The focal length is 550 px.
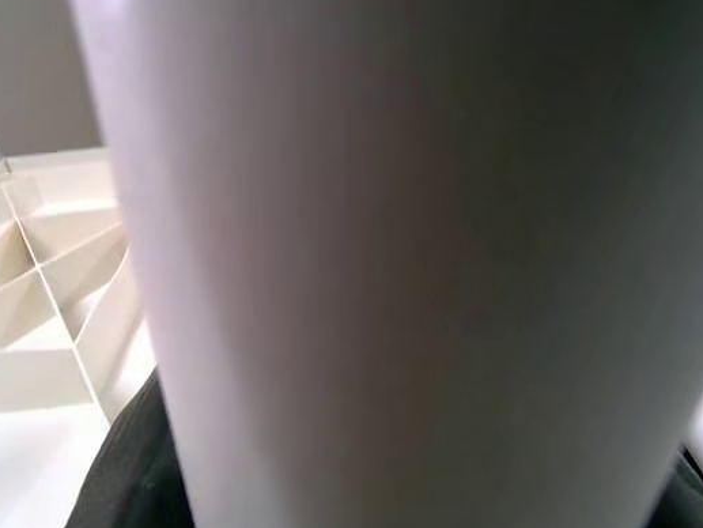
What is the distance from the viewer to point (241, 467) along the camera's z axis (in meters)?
0.063

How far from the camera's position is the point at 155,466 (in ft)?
0.206

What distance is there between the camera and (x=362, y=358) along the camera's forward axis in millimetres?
54

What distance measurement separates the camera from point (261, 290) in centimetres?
5.5

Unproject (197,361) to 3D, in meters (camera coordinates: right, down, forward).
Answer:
(-0.018, 0.011, 0.063)

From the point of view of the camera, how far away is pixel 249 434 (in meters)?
0.061

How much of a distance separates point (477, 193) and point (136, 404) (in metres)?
0.051

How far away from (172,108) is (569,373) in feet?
0.148

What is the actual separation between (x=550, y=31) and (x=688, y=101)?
0.045ft

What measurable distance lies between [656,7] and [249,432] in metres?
0.055

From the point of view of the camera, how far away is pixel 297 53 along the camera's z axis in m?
0.047

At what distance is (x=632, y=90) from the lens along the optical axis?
1.79 inches

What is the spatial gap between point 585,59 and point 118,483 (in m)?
0.063

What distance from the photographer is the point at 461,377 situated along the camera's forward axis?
0.177 ft

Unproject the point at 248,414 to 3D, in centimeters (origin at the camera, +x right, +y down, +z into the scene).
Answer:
(-1.1, 1.7, 6.0)

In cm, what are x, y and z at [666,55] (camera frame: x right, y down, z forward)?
(2.5, -1.7, 4.5)

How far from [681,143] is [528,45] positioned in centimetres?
1.7

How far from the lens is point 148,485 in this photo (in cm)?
6.1
